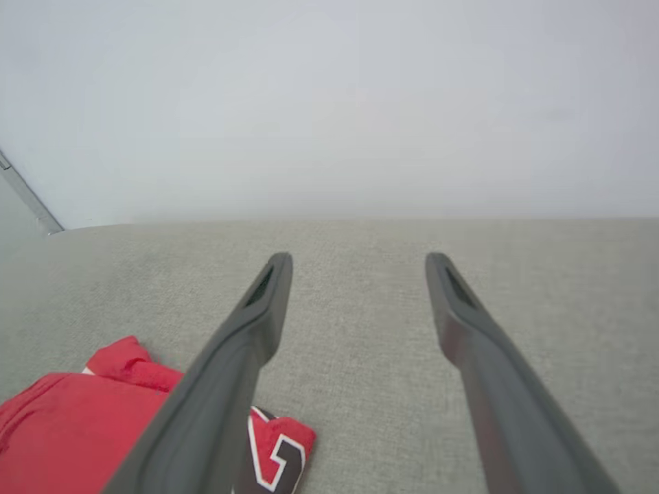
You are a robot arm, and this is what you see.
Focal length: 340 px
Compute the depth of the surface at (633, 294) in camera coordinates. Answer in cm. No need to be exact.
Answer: 26
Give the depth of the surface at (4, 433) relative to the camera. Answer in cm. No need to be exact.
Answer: 23
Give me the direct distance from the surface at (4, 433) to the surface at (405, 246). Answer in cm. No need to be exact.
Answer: 36
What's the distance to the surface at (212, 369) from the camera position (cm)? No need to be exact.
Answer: 7
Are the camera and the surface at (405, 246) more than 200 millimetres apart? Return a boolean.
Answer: True
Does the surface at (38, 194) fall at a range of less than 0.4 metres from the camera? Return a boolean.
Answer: False
